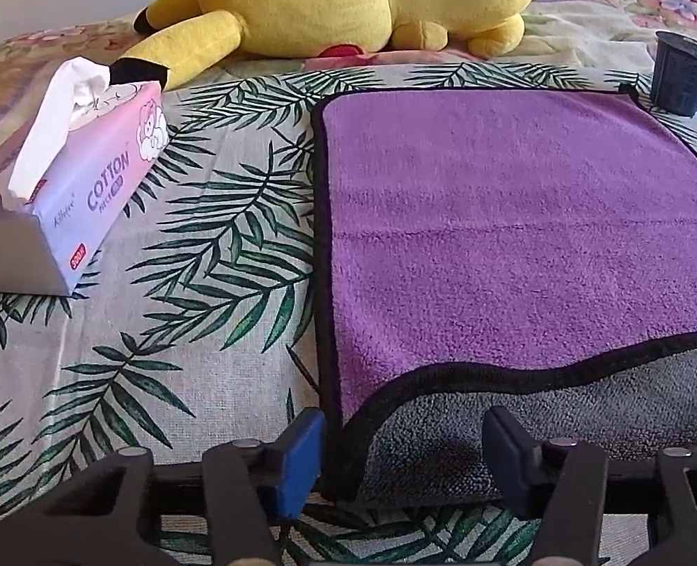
Which is farther from the spot the photo was taken from, point <247, 484> or point <97, 340>?
=> point <97, 340>
What is the depth value of point <294, 549>? No need to be exact.
=> 6 inches
How far does the camera sit from point <681, 202>? No need to be exact.
=> 11 inches
Point <478, 272> or point <637, 122>: which one is farther away from the camera?
=> point <637, 122>
